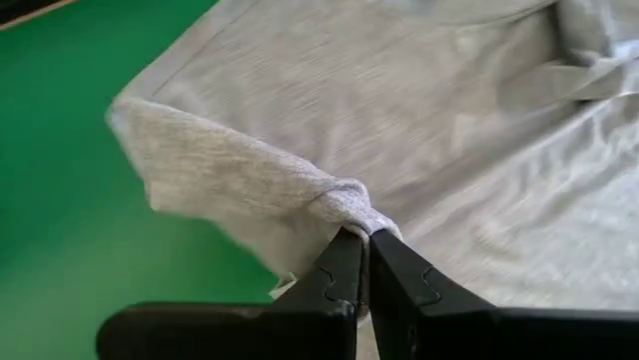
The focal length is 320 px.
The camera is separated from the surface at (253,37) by 205 millimetres.
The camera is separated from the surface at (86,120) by 186 millimetres.
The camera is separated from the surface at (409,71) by 226 millimetres.
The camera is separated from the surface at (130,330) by 35 millimetres.
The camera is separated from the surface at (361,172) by 214 millimetres.
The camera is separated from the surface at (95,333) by 183 millimetres.
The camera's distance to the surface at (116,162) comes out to 188 millimetres.
